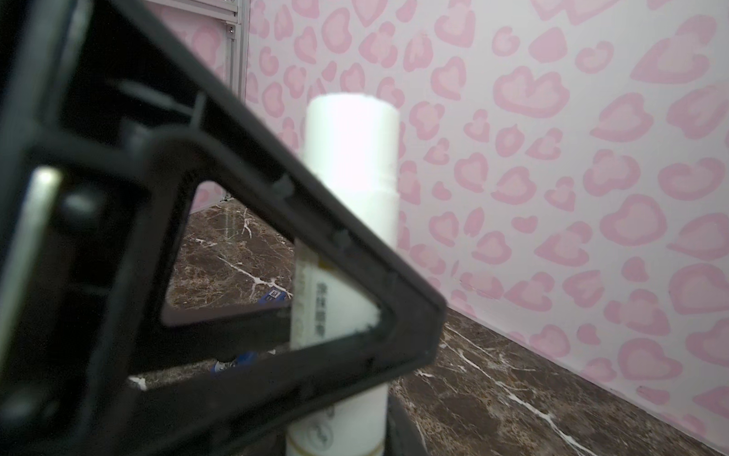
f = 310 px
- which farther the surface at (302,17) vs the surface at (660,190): the surface at (302,17)
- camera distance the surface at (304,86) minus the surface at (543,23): 18.4 cm
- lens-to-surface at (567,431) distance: 45.0 cm
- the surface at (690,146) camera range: 43.9 cm
